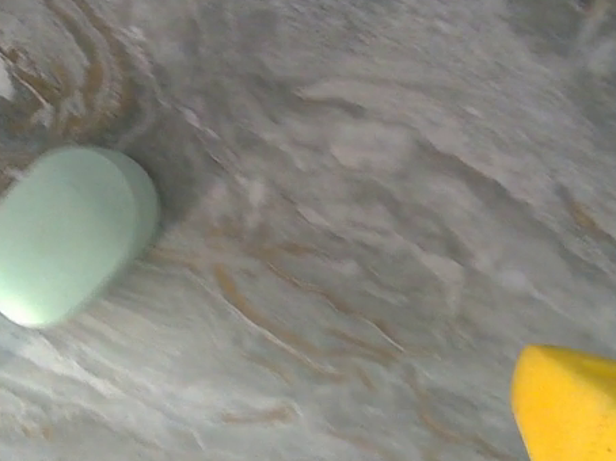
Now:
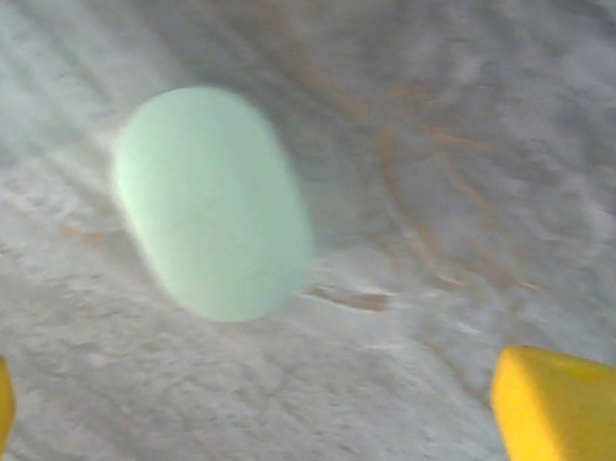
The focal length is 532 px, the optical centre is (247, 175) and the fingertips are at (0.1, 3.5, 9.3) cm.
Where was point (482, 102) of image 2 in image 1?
[282, 211]
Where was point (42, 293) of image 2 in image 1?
out of view
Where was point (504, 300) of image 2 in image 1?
[394, 372]
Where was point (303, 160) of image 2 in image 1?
[170, 314]
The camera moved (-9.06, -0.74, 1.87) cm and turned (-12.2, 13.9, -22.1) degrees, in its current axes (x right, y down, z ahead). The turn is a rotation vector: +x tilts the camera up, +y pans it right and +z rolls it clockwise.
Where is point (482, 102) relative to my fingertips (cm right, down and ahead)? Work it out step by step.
Match in image 1: (282, 211)
Lens distortion: small
Without the rotation = (282, 211) rotated by (12.2, -13.9, 22.1) degrees = (160, 85)
Shift in x = 160 - 482 = -322 px
Pixels from centre = 160 - 247 = -87 px
Depth = (focal length * move right - pixels from centre * move ahead) / shift = (532 * (-9.06) - (-87) * 1.87) / (-322) = (-4819.92 - (-162.69)) / (-322) = -4657.23 / (-322) = 14.5 cm
Right of the camera = (x - centre x) * depth / focal length = (482 - 247) * 14.5 / 532 = 6.4 cm
Down from the camera = (y - centre y) * depth / focal length = (102 - 175) * 14.5 / 532 = -2.0 cm
Offset = (right, down, depth) - fingertips = (6.4, -2.0, 14.5) - (0.1, 3.5, 9.3) = (6.3, -5.5, 5.2) cm
If I closed now, would that point be between the fingertips? no
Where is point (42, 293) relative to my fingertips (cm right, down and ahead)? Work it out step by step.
Match in image 1: out of view, so can't triangulate
Depth by eye ~ 15.5 cm
Right of the camera = (x - centre x) * depth / focal length = (42 - 247) * 15.5 / 532 = -6.0 cm
Down from the camera = (y - centre y) * depth / focal length = (293 - 175) * 15.5 / 532 = 3.4 cm
Offset = (right, down, depth) - fingertips = (-6.0, 3.4, 15.5) - (0.1, 3.5, 9.3) = (-6.1, -0.1, 6.2) cm
If I closed now, would that point be between the fingertips? no
